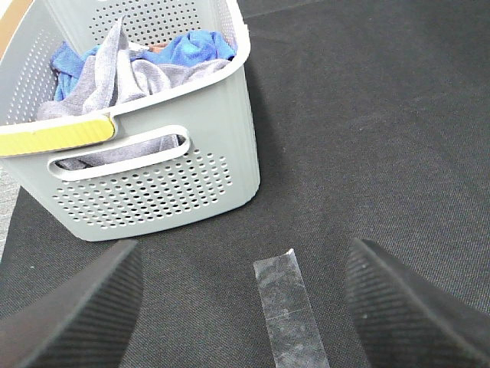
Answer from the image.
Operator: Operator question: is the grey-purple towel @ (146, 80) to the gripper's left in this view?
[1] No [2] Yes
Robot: 2
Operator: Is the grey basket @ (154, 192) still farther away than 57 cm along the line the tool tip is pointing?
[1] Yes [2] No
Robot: 2
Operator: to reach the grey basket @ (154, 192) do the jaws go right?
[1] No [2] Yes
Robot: 1
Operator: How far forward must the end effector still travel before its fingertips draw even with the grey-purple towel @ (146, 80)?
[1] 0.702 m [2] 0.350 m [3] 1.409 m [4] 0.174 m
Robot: 2
